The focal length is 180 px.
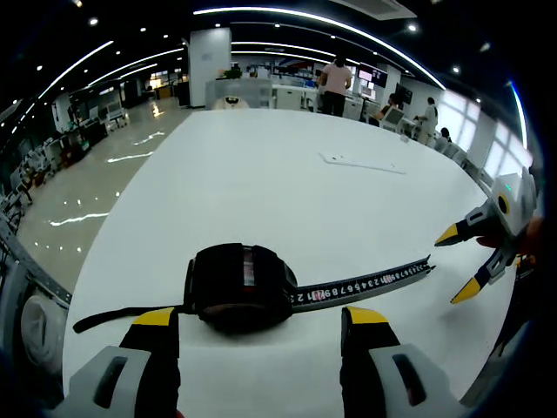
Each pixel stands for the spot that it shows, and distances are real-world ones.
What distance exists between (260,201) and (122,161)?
2949 millimetres

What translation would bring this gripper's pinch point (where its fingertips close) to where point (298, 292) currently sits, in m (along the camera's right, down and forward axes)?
(0.029, 0.017, 0.066)

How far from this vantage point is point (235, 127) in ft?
1.83

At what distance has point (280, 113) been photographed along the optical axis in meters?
0.75

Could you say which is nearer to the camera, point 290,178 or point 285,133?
point 290,178

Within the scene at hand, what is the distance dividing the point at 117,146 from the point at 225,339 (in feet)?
13.06

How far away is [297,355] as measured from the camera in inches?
5.59

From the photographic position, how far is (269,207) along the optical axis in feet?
0.93

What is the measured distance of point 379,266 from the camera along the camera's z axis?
0.712 feet

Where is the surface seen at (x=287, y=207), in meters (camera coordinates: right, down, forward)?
(0.031, -0.019, 0.287)

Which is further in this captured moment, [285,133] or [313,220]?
[285,133]

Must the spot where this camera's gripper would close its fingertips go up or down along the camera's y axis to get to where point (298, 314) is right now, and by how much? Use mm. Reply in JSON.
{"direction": "down", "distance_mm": 40}

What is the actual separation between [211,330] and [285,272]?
98mm

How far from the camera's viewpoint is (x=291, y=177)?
350 millimetres

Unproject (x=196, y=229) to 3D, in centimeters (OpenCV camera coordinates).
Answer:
(-9.9, 1.3, 24.4)

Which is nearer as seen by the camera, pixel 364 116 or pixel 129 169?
pixel 129 169

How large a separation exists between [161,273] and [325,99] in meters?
3.23

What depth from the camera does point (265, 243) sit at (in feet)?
0.78

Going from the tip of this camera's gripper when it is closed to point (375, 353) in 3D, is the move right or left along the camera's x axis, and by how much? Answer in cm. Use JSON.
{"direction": "right", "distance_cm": 4.3}

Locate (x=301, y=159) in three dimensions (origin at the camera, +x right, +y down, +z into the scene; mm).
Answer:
(78, -140, 409)

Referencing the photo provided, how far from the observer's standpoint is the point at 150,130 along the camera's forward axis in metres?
2.92

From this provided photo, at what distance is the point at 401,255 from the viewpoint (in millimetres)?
232

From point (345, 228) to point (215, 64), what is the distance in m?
5.77

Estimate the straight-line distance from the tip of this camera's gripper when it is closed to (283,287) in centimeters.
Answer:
2.0

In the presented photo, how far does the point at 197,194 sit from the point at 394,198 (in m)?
0.41

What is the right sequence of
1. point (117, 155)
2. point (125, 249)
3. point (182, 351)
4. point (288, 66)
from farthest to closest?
point (288, 66) → point (117, 155) → point (125, 249) → point (182, 351)

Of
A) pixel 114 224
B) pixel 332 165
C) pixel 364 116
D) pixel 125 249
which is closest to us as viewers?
pixel 125 249
